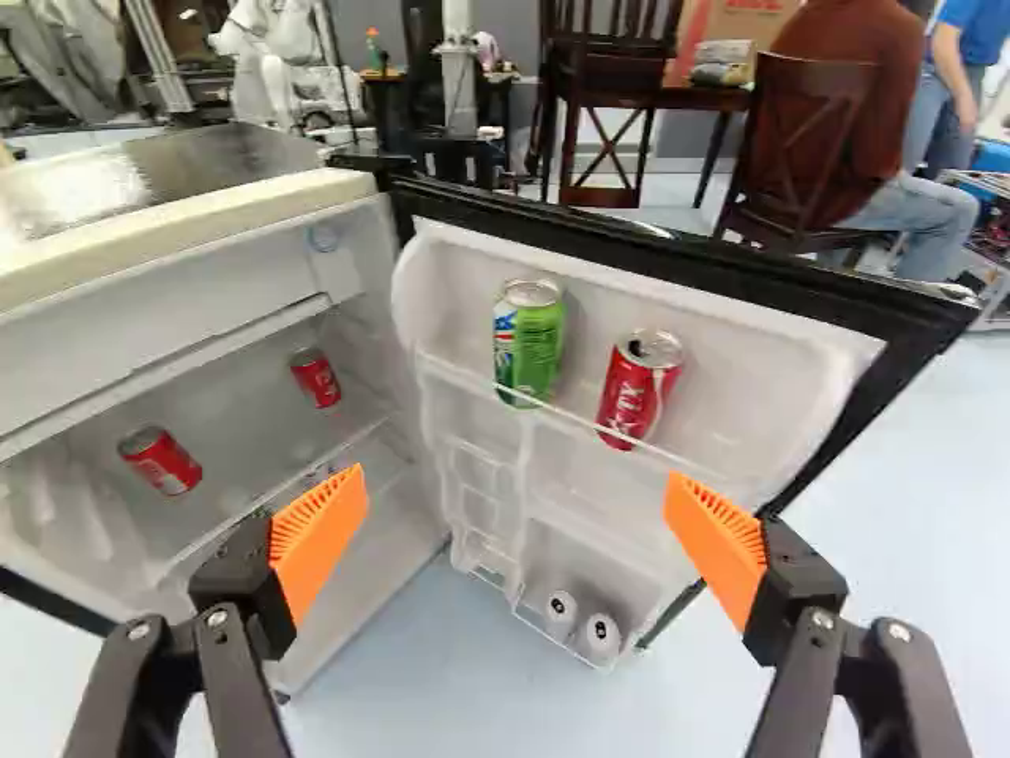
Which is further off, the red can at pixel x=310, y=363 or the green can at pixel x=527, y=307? the red can
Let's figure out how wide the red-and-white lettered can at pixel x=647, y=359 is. 5.0 cm
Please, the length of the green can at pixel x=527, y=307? 10.3 cm
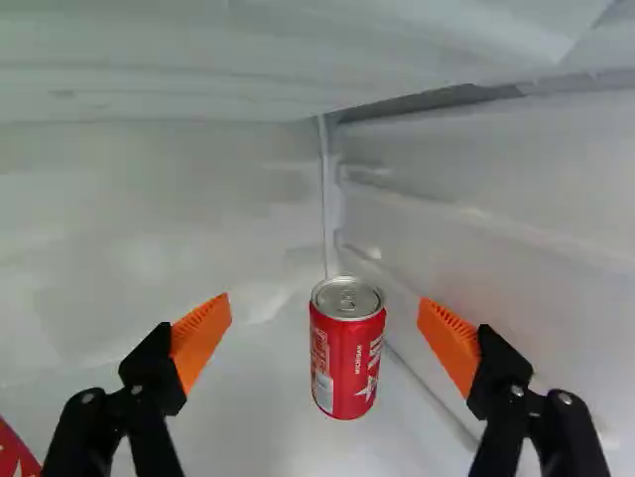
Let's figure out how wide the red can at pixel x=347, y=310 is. 5.2 cm
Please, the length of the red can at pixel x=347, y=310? 11.1 cm
